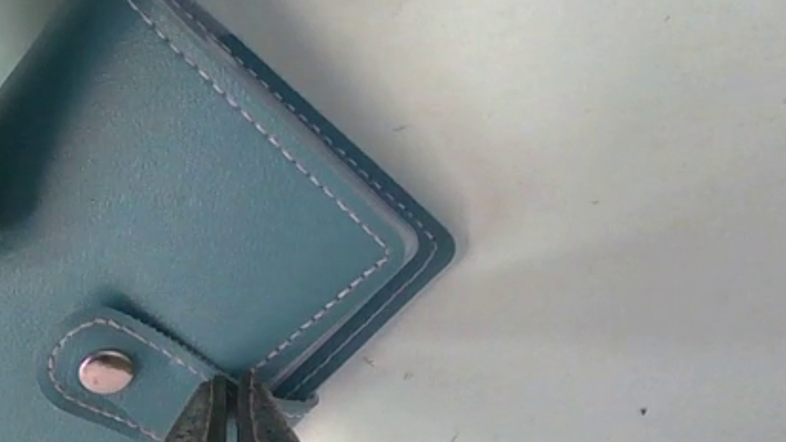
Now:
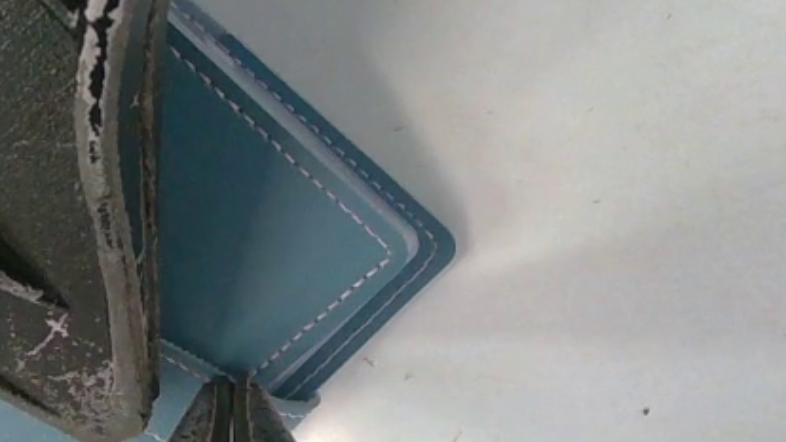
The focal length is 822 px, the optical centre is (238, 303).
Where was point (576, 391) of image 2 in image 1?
[574, 391]
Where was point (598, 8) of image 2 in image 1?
[597, 10]
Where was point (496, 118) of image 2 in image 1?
[496, 119]
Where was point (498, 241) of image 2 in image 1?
[498, 241]
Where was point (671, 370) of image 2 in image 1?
[668, 370]
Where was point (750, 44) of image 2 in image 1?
[747, 46]
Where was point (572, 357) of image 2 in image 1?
[570, 357]
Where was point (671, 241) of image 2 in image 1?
[668, 242]
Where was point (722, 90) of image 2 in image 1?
[719, 91]
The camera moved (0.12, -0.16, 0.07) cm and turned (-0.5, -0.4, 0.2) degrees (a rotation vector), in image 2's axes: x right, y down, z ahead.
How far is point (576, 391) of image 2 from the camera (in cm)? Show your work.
Match in image 1: (574, 391)
Lens distortion: small
Without the rotation = (574, 391) rotated by (0.5, 0.4, -0.2) degrees = (581, 383)
Shift in y = 383 - 391 = -8 px, too small to triangulate
Depth by eye ~ 16.4 cm
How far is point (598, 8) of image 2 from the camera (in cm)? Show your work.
Match in image 1: (597, 10)
Lens distortion: small
Without the rotation = (597, 10) rotated by (0.5, 0.4, -0.2) degrees = (604, 0)
Shift in y = 0 - 8 = -8 px, too small to triangulate
Depth by eye ~ 13.4 cm
